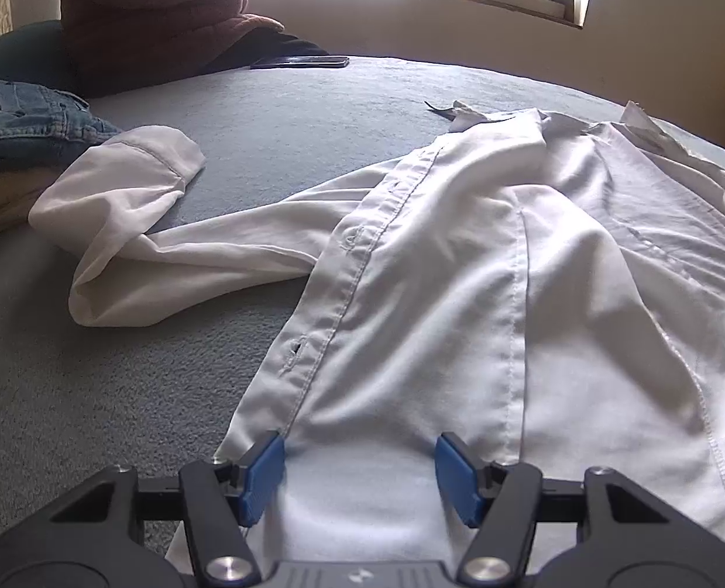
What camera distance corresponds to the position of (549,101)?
603 millimetres

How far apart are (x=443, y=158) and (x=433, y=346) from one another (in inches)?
7.12

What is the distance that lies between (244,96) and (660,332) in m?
0.483

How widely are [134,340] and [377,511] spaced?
0.446 ft

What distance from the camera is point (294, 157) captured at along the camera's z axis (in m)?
0.337

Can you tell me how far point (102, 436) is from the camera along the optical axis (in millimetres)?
147

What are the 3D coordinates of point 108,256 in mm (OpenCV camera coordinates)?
(-127, -22, 190)

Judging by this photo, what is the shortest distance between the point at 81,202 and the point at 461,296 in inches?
8.47

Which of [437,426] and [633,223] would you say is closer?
[437,426]

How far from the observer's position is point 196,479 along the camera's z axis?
0.088 meters

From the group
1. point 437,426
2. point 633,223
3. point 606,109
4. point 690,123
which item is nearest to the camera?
point 437,426

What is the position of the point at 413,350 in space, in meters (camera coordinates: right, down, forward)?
(0.023, 0.026, 0.195)

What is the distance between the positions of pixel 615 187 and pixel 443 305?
276 mm

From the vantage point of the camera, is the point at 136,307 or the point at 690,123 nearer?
the point at 136,307

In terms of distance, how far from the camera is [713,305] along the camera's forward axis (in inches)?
9.22

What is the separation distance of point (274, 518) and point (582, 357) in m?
0.166

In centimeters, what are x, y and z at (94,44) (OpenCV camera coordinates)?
(-43.6, -42.8, 52.5)

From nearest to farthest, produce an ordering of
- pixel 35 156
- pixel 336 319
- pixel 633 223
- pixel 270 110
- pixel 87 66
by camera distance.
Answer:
1. pixel 336 319
2. pixel 35 156
3. pixel 633 223
4. pixel 270 110
5. pixel 87 66

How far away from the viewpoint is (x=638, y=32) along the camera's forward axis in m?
1.095

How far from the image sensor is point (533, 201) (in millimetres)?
284

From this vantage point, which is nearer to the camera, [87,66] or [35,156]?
[35,156]

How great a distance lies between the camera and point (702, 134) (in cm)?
122.8

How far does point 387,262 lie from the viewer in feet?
0.740
